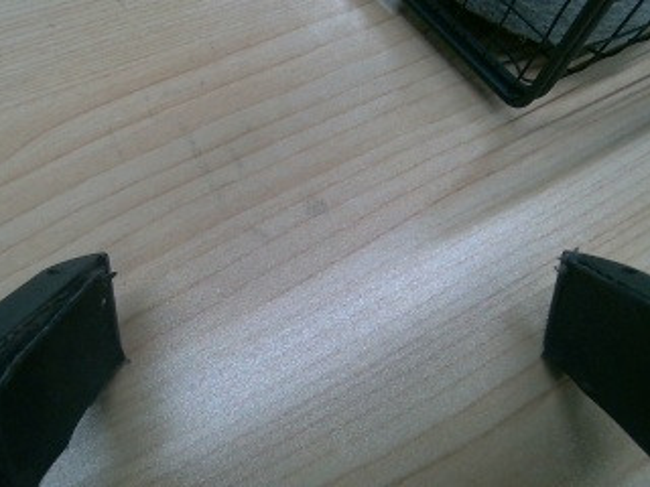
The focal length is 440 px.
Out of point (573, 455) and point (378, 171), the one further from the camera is point (378, 171).
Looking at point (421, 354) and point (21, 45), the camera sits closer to point (421, 354).
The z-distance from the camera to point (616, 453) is 0.092 metres.
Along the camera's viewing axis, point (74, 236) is 0.102 metres out.
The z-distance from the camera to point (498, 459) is 0.089 metres.
